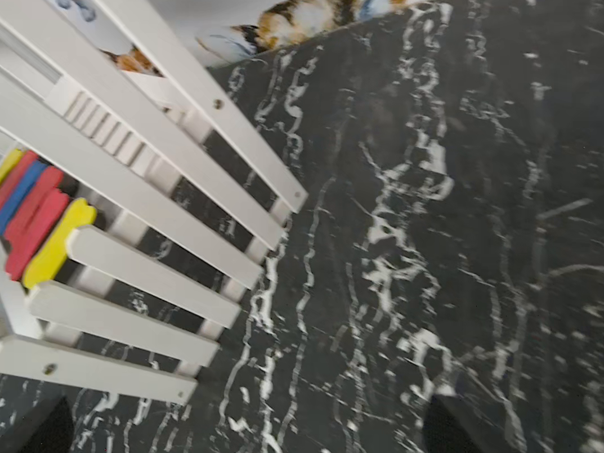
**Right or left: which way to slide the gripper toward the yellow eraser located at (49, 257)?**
Left

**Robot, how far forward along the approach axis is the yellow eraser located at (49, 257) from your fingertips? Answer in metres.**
Approx. 0.154 m

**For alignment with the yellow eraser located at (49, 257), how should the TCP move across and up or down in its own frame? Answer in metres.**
0.144 m to the left, 0.061 m down

